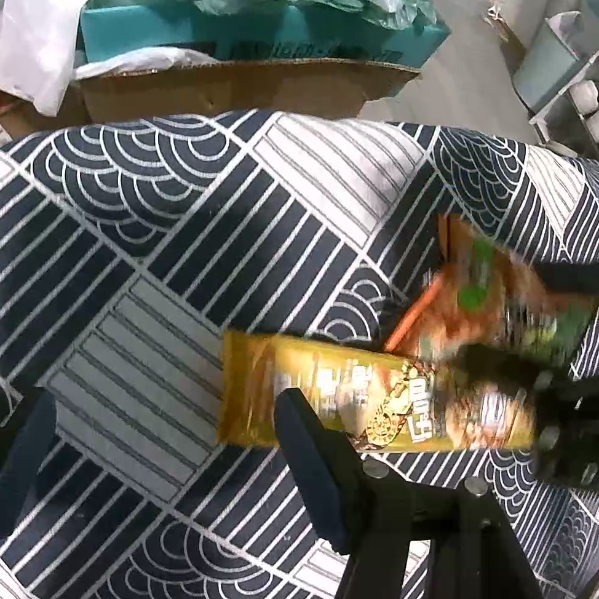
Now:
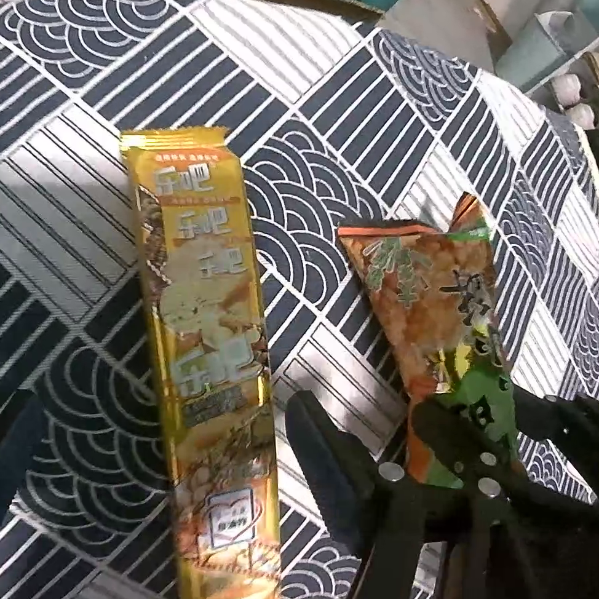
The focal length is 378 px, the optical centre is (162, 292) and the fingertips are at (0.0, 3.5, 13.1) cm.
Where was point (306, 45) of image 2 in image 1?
[372, 174]
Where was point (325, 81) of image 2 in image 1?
[391, 213]
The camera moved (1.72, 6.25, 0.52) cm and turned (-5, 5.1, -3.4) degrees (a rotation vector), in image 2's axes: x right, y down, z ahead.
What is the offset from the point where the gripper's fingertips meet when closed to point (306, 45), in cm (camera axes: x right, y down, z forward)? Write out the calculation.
In image 1: (372, 174)
Lens distortion: too large to triangulate
Estimated depth: about 15.7 cm
Right of the camera: about 7.6 cm
Down from the camera: about -13.0 cm
From the fingertips = (right, down, depth) - fingertips = (7.6, -13.0, 15.7) - (0.0, 3.5, 13.1) = (7.6, -16.5, 2.6) cm
Is that point where the fingertips would close? no
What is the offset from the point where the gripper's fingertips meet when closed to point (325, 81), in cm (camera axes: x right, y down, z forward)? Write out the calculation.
In image 1: (391, 213)
Lens distortion: too large to triangulate
Estimated depth: about 16.2 cm
Right of the camera: about 8.6 cm
Down from the camera: about -11.1 cm
From the fingertips = (right, down, depth) - fingertips = (8.6, -11.1, 16.2) - (0.0, 3.5, 13.1) = (8.6, -14.6, 3.1) cm
Is that point where the fingertips would close? no
